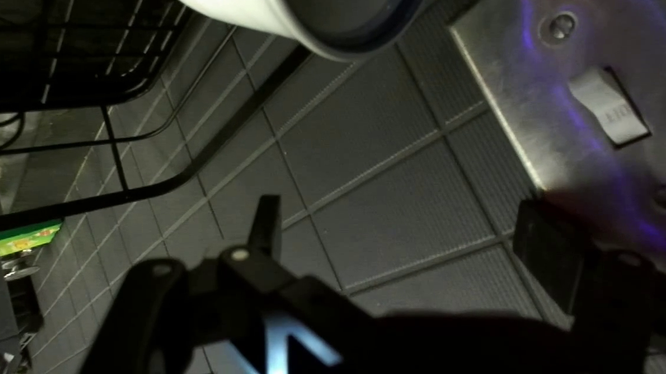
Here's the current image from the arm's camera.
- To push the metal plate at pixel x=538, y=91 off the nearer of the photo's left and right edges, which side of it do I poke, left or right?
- left
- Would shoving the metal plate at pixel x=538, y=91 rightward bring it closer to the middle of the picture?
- no
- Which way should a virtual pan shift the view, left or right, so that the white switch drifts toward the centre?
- right
